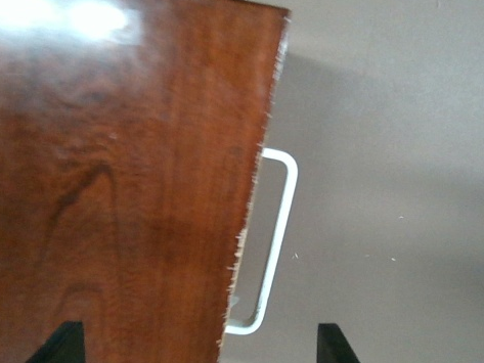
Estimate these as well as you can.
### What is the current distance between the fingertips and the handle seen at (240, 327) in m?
0.199m

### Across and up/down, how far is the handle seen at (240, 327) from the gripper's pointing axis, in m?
0.024m to the right; 0.074m down

